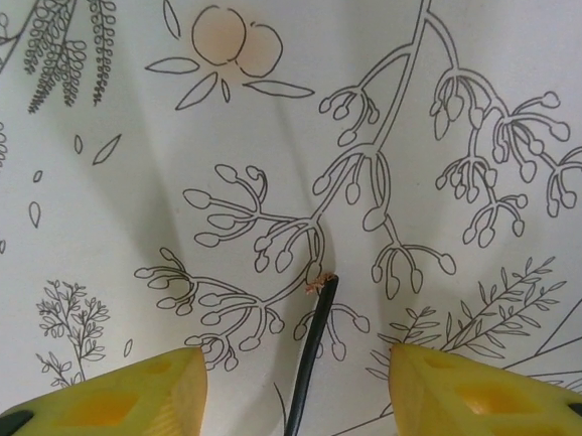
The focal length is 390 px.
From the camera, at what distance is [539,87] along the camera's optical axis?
0.073 metres

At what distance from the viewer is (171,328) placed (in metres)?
0.096

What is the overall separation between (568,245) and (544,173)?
0.057ft

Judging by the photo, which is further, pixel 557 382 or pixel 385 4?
pixel 557 382

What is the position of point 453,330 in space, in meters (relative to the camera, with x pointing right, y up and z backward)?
(0.038, -0.026, -0.091)

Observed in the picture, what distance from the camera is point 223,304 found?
0.093 meters

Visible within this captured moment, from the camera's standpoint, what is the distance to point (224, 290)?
9.1 centimetres

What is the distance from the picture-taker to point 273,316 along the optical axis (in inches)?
3.65

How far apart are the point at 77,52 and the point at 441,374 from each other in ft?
0.310

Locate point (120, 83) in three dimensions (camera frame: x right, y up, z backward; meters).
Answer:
(-0.034, 0.027, -0.078)

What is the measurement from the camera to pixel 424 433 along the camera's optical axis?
0.239 feet

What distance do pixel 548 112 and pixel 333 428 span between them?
8.9 cm

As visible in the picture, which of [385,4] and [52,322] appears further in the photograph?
[52,322]

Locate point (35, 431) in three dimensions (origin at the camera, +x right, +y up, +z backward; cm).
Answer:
(-3.9, -3.3, -6.1)

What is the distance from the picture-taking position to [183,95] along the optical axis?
0.078 m

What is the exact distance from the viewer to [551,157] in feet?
0.253

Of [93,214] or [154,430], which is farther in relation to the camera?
[93,214]

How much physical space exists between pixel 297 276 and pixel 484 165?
4.6 centimetres

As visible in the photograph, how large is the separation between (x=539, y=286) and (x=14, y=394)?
0.135 m

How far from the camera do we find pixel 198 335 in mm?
96

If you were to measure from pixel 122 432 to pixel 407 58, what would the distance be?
0.080 metres
